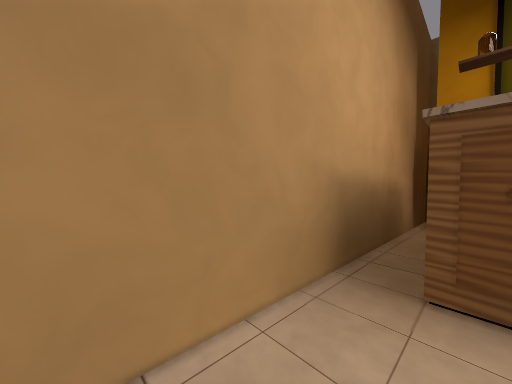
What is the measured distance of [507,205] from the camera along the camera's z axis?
91.6 cm

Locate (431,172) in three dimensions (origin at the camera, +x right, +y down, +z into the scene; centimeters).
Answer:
(90.4, -10.0, 110.3)

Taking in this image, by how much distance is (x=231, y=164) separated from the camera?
0.88 m

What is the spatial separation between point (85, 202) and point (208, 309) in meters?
0.56

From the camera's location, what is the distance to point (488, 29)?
8.498ft

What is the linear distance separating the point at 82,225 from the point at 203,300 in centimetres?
47.9

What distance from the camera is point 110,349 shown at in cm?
60.2

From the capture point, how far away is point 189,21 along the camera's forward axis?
28.93 inches

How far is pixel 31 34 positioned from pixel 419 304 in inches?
69.46

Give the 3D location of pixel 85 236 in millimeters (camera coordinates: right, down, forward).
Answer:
(-443, 116, 557)

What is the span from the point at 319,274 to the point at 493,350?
764 millimetres

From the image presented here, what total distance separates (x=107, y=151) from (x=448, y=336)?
1408 millimetres

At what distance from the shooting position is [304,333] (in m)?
0.87

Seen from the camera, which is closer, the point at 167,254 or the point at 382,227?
the point at 167,254

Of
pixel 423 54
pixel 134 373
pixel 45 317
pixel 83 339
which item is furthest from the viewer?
pixel 423 54

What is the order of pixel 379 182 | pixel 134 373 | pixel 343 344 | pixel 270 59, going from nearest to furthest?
pixel 134 373 → pixel 343 344 → pixel 270 59 → pixel 379 182

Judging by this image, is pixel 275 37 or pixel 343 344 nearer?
pixel 343 344

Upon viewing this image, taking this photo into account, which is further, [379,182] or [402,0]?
[402,0]

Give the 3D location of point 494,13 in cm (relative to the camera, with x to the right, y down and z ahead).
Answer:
(284.5, -212.9, 255.6)

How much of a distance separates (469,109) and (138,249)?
1.49 metres

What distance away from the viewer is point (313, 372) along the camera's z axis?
68.6 centimetres

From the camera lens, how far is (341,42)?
151.7 centimetres

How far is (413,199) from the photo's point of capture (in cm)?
334.6
